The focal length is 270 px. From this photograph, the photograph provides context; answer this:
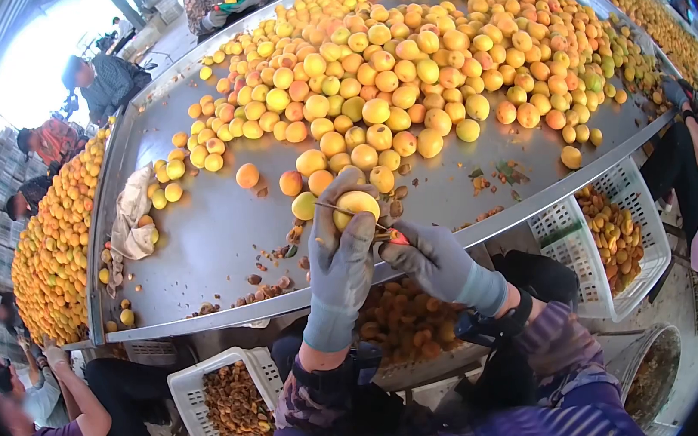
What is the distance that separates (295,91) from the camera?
0.49m

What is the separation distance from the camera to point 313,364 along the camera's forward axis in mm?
251

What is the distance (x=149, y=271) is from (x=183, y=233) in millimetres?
161

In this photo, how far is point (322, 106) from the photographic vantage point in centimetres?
44.4

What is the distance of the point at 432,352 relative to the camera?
51.3 centimetres

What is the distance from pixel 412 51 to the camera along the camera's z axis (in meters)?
0.40

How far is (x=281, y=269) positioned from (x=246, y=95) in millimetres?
403

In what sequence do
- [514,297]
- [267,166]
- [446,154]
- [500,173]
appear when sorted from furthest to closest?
[267,166]
[446,154]
[500,173]
[514,297]

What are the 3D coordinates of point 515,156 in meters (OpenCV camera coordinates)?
(0.294, -0.105, 0.388)

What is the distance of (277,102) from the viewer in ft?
1.63

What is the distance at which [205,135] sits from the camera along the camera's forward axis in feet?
1.83

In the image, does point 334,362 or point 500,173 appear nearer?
point 334,362

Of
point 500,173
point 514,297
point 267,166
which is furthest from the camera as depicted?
point 267,166

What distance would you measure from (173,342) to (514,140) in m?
1.31

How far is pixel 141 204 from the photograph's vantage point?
0.54m

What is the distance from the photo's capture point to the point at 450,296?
243mm

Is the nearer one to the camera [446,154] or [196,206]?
[446,154]

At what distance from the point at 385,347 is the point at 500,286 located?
0.45 meters

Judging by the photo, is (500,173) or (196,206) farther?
(196,206)

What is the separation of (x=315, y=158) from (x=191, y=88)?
2.255 ft

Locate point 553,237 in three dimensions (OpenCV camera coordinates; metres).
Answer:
(0.588, 0.064, 0.591)

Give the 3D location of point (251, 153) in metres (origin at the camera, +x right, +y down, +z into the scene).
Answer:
(-0.221, -0.145, 0.561)

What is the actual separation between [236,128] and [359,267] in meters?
0.46
